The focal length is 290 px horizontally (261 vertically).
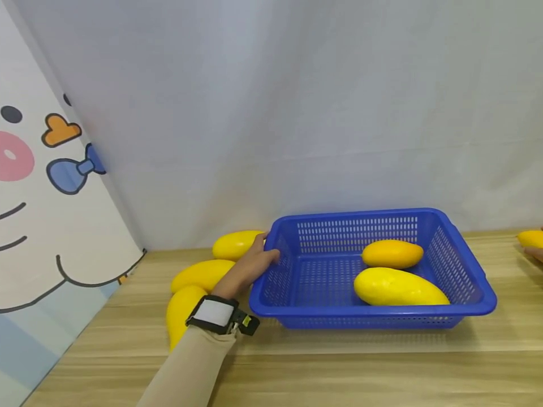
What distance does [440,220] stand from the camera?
511 mm

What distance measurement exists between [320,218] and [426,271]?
241mm

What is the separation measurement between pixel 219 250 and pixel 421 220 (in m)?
0.444

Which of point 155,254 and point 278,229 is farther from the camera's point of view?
point 155,254

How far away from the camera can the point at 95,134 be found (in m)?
0.664

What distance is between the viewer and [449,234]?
0.472m

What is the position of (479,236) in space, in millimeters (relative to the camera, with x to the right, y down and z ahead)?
(470, 83, 603)

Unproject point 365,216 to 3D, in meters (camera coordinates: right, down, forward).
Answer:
(0.196, 0.029, 0.585)

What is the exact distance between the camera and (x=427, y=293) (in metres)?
0.441

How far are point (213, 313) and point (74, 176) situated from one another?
0.426 metres

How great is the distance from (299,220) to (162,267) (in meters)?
0.362

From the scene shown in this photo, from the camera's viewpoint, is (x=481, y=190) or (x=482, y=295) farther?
(x=481, y=190)

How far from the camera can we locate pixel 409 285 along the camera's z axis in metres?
0.451

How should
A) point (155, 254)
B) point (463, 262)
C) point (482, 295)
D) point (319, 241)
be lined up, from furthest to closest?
1. point (155, 254)
2. point (319, 241)
3. point (463, 262)
4. point (482, 295)

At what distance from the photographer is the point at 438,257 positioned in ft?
1.660

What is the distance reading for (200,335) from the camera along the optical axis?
402 mm

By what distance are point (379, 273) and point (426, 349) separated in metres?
0.139

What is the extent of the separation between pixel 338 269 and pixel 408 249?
14.9cm

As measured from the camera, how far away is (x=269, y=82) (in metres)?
0.541

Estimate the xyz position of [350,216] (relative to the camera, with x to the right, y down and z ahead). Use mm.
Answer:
(166, 31, 588)

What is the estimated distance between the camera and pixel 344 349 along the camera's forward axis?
1.439ft

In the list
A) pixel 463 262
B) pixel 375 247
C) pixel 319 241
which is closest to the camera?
pixel 463 262

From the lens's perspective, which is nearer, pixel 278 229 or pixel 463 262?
pixel 463 262
